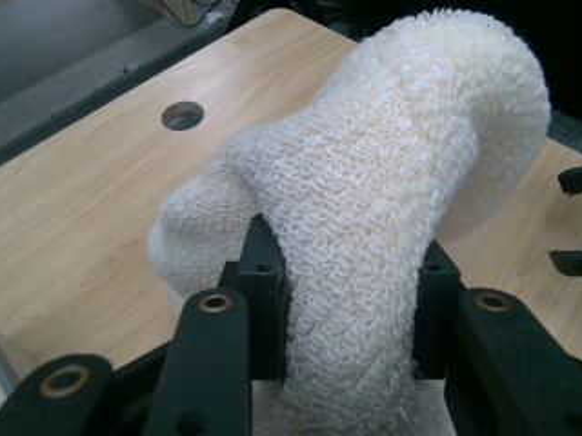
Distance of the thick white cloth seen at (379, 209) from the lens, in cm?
8.2 centimetres
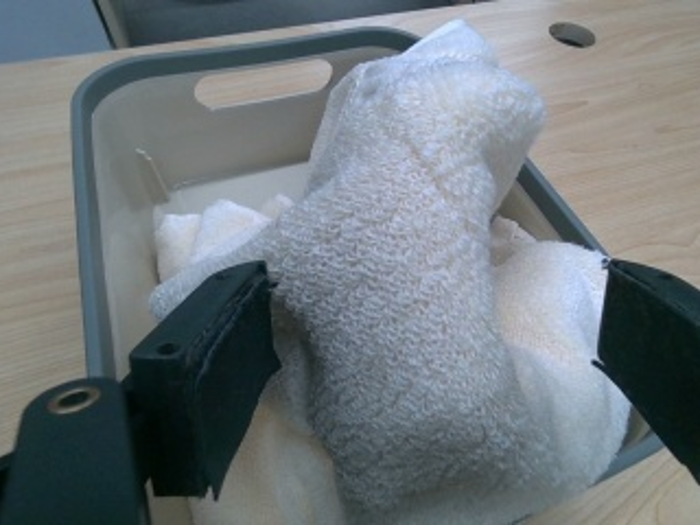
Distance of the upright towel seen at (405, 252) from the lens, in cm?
8.9 centimetres
